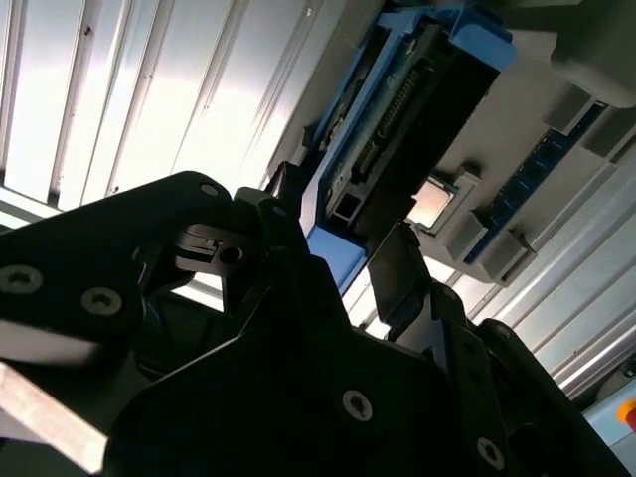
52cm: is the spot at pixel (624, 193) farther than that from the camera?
No
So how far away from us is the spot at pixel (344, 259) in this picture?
Approximately 13.6cm
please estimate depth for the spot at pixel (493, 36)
Approximately 9.7cm
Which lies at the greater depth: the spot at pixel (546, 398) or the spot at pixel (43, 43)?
The spot at pixel (43, 43)
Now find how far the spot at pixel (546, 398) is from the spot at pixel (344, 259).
Approximately 7.0cm
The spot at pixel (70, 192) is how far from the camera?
Approximately 30.3cm
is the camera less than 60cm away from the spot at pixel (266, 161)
Yes
